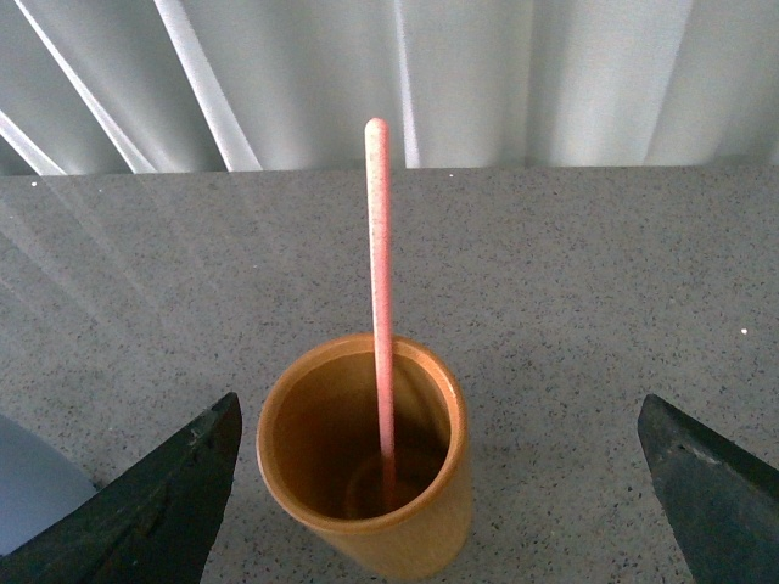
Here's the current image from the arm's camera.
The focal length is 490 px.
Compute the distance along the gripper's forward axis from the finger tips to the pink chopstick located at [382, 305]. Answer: The pink chopstick located at [382, 305]: 3.5 inches.
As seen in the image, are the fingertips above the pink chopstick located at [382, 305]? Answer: No.
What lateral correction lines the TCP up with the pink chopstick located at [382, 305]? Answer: 0.4 inches to the left, more or less.
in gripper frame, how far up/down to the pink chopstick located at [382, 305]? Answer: Move 1.1 inches down.
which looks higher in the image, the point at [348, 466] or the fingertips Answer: The fingertips are higher in the image.
